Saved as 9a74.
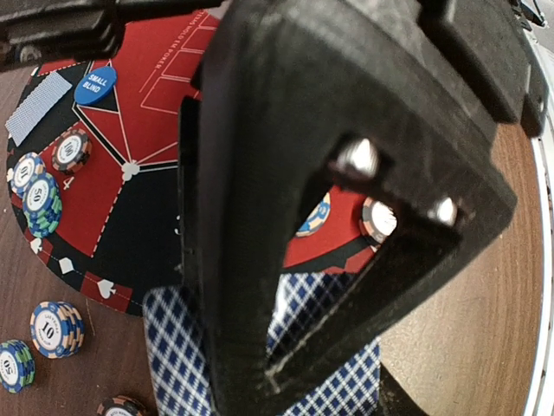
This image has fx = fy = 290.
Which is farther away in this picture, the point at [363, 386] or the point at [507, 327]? the point at [507, 327]
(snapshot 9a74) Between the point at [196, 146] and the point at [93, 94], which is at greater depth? the point at [93, 94]
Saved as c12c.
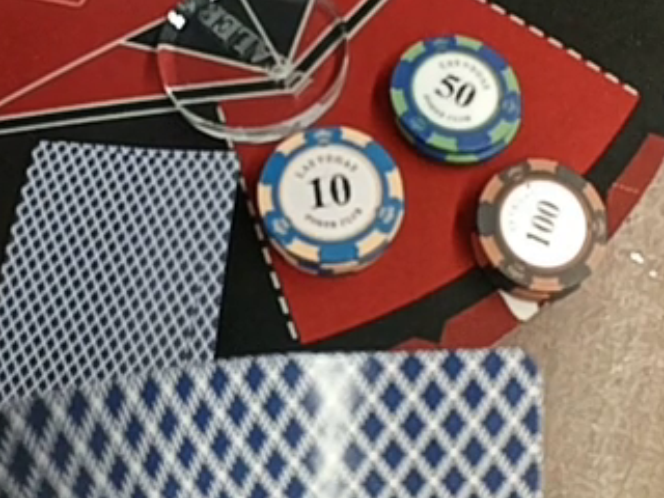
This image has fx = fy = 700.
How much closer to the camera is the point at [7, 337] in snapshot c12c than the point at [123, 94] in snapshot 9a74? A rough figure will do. 3 cm
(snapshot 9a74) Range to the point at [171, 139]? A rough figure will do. around 20 cm
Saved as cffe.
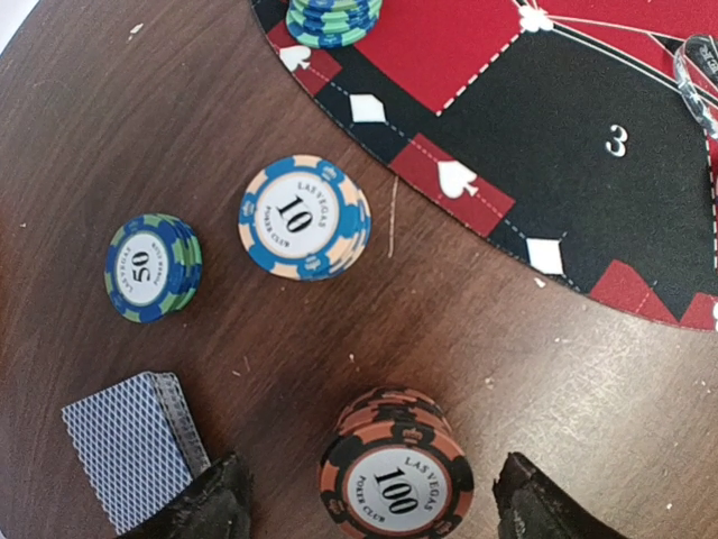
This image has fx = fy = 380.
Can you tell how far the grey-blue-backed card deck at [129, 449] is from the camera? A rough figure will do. around 12 cm
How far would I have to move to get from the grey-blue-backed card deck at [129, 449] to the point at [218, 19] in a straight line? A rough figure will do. around 20 cm
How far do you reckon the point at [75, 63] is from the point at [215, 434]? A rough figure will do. around 23 cm
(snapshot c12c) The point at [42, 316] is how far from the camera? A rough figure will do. around 19 cm
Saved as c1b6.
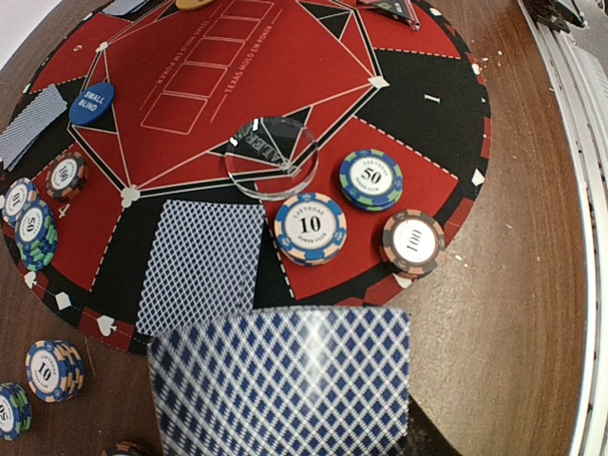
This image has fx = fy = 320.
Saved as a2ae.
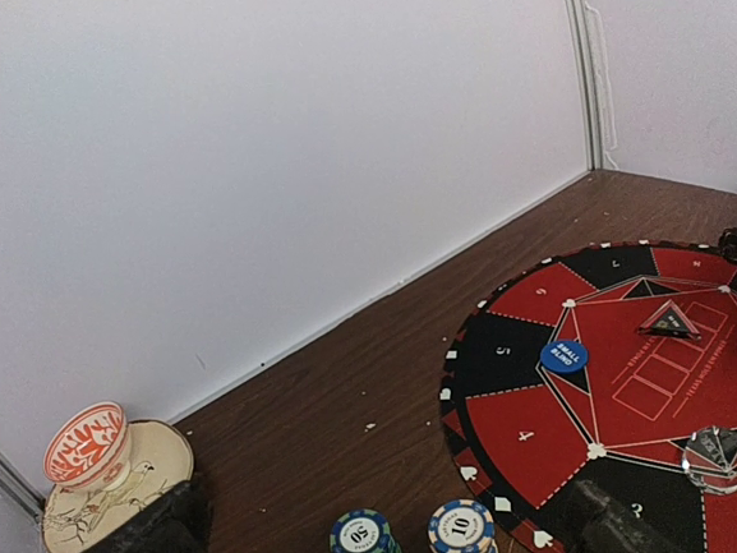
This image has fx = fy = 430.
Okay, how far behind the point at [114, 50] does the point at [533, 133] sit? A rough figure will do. around 37 cm
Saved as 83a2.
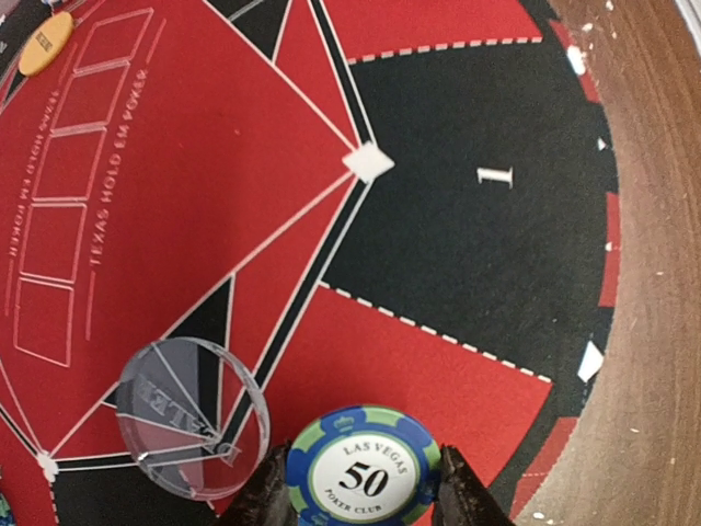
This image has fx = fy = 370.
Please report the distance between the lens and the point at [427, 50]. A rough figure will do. around 13 cm
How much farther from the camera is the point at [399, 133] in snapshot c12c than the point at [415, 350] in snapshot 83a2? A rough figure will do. 9 cm
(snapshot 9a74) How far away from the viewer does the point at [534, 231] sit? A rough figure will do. around 19 cm
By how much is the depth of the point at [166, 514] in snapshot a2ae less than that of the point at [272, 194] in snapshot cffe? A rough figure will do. 4 cm
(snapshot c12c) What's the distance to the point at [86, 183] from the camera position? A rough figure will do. around 20 cm
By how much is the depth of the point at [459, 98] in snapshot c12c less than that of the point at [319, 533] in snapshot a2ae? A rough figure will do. 9 cm
